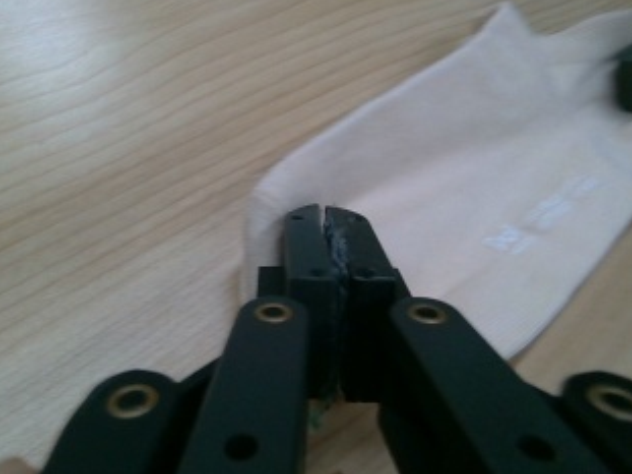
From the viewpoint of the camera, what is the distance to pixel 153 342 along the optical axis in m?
0.10

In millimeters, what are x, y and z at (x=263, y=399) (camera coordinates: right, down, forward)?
(-7, 20, 55)

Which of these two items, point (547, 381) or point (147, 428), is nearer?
point (147, 428)

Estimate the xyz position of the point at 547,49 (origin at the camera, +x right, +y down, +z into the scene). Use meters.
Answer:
(0.089, -0.073, 0.178)

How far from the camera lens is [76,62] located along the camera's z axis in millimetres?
137

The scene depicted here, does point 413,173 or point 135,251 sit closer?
point 135,251

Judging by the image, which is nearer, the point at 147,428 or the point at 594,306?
the point at 147,428

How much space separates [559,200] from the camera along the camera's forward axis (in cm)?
14.6

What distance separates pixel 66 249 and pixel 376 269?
0.08 meters

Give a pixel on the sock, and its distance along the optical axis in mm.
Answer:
[476, 178], 142 mm

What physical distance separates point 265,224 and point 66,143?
0.07 meters

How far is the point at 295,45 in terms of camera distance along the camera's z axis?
0.17 m

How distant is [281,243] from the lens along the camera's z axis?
0.10 m

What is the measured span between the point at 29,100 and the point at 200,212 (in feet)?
0.21

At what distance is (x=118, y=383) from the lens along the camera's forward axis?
59 millimetres

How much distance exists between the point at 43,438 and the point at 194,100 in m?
0.10

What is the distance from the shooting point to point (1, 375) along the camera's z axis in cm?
8.7

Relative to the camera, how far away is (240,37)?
0.16 meters
